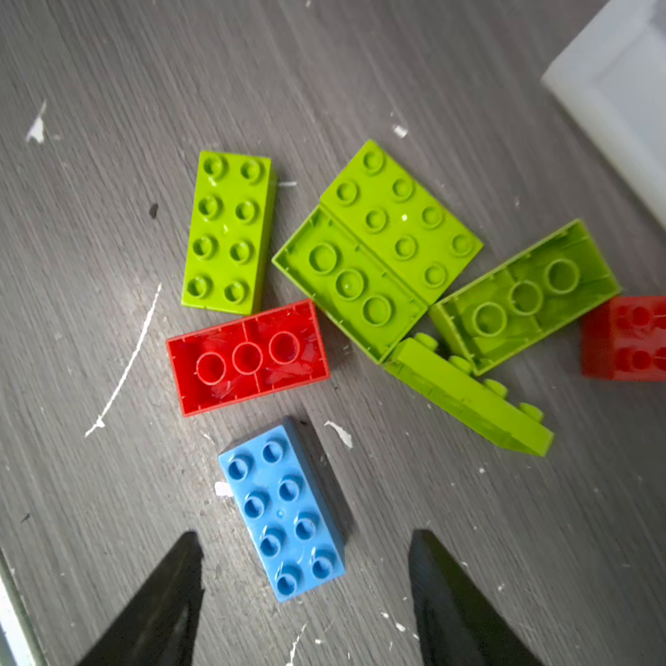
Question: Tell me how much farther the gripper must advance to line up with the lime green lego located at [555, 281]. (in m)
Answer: 0.083 metres

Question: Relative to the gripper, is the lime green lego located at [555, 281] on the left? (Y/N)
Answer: N

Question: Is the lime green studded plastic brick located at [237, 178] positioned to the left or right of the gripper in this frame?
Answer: left

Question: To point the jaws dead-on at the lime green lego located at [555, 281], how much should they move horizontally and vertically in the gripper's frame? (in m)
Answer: right: 0.103 metres, up: 0.037 metres

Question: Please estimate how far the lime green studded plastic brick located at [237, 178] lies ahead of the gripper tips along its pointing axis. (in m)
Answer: 0.109 metres

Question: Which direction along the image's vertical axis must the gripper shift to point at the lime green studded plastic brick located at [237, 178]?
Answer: up

